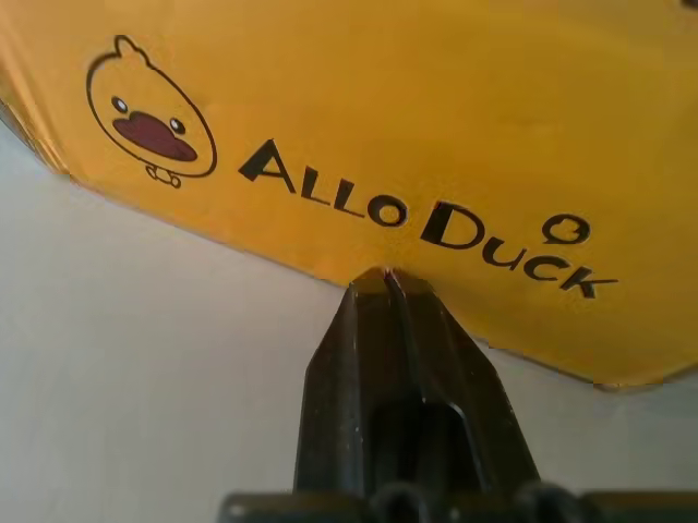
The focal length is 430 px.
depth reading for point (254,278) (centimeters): 12
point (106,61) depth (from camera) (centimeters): 8
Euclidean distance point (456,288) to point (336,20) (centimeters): 6
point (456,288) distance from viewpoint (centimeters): 10
